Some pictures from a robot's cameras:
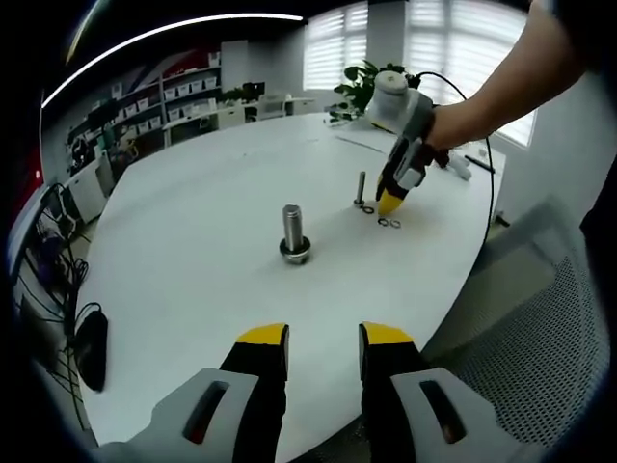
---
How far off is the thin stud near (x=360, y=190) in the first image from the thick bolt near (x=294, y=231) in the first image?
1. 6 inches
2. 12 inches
1. 6 inches
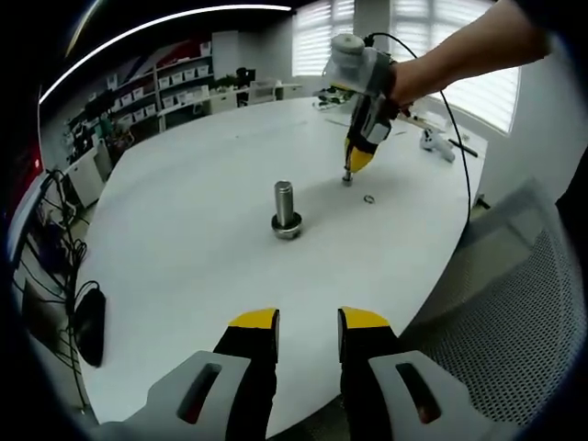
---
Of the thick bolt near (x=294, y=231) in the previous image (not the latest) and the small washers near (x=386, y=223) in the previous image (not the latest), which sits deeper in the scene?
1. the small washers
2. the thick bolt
1. the small washers
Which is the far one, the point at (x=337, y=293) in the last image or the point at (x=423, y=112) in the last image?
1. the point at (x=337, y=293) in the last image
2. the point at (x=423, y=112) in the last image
2. the point at (x=423, y=112) in the last image
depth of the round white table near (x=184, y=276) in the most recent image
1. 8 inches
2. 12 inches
1. 8 inches
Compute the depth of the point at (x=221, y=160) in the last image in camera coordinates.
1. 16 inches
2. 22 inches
1. 16 inches
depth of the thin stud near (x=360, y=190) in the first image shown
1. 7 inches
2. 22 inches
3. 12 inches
3. 12 inches
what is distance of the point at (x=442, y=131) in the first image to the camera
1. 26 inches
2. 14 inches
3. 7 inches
3. 7 inches
